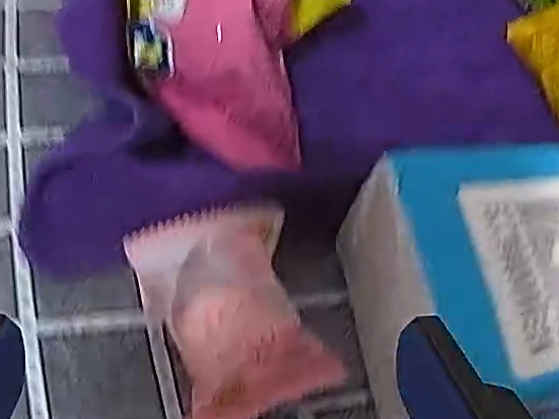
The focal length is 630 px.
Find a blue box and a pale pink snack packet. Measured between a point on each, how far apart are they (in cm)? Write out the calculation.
Blue box: at (557, 250), depth: about 17.8 cm
Pale pink snack packet: at (232, 310), depth: about 18.7 cm
Gap across the image: about 10.7 cm
Depth gap = 18.7 - 17.8 = 0.9 cm
Straight-line distance = sqrt(gap across the image^2 + depth gap^2) = sqrt(10.7^2 + 0.9^2) = 10.7 cm
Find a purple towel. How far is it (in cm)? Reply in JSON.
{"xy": [425, 67], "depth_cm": 30.0}
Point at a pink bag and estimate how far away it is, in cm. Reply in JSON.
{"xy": [212, 37], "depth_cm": 21.0}
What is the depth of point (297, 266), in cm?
22.6
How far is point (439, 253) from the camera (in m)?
0.172
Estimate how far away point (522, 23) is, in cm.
31.4
